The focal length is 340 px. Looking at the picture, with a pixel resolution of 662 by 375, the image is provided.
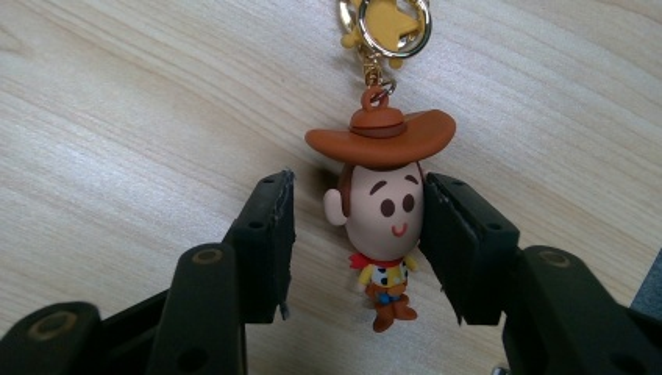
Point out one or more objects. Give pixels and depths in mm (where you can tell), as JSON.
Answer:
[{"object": "gold star ring", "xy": [386, 24]}, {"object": "small cowboy figure keychain", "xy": [381, 207], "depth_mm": 84}]

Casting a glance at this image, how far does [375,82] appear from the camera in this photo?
3.52 inches

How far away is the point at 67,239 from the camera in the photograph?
0.111 meters

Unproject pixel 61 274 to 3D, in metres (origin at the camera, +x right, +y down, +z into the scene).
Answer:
(-0.089, 0.029, 0.111)

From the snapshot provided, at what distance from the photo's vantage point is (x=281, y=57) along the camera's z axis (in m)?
0.110

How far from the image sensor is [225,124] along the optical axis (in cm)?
11.1

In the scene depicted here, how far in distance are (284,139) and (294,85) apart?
1.8 centimetres

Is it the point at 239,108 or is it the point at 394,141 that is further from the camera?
the point at 239,108

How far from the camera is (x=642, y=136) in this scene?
0.122 metres

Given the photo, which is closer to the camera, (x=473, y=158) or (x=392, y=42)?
(x=392, y=42)

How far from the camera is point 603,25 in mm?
117

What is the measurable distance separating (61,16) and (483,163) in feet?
0.474

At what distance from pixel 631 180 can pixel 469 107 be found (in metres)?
0.068

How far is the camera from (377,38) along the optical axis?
0.087 meters

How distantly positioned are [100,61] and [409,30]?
95mm

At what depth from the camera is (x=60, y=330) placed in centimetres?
5.0

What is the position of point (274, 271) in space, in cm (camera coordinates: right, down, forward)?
(-1.2, 1.8, 7.3)
